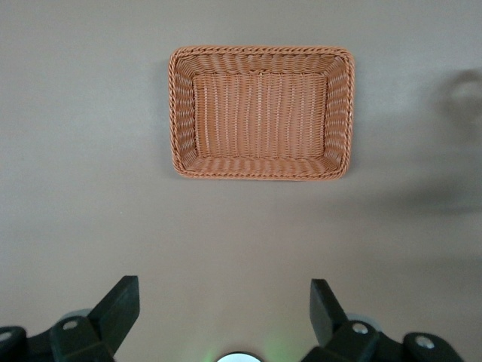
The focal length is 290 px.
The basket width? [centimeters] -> My estimate is 34.0 centimetres.
